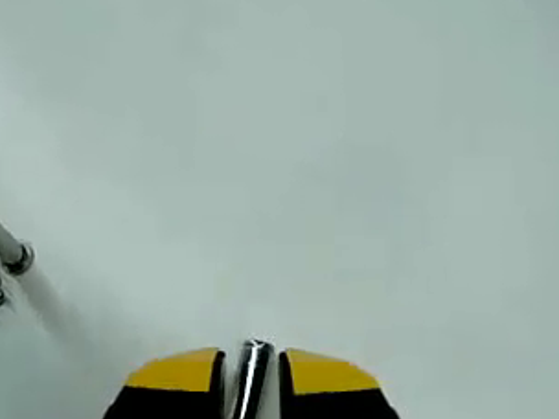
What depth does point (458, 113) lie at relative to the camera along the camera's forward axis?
0.216 metres

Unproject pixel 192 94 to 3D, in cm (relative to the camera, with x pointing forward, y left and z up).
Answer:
(20.5, 4.9, 6.4)

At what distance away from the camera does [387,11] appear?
0.271m

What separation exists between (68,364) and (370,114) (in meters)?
0.193

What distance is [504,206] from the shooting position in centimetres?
18.2

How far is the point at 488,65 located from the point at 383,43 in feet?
0.285

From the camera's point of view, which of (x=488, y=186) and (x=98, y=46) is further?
(x=98, y=46)

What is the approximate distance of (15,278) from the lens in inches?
5.58

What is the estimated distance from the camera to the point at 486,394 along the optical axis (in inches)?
5.26

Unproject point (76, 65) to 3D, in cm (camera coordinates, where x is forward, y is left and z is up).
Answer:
(21.5, 13.3, 9.2)

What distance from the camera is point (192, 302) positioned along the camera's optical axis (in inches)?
5.81

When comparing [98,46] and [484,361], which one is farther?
[98,46]

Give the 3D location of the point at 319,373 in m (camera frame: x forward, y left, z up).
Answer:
(0.095, -0.011, -0.043)

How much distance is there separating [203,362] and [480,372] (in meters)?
0.117

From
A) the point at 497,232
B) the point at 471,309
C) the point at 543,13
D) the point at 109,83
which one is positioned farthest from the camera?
the point at 543,13

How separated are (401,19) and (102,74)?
0.226m

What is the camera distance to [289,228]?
168 millimetres

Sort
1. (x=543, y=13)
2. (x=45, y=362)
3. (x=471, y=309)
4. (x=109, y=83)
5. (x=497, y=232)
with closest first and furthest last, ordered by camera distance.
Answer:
(x=45, y=362) → (x=471, y=309) → (x=497, y=232) → (x=109, y=83) → (x=543, y=13)

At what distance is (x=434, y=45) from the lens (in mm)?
253

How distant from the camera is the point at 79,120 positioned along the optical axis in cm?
19.1

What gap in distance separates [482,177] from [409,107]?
0.196 feet

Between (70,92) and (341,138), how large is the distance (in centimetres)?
16.1

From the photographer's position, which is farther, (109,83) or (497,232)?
(109,83)
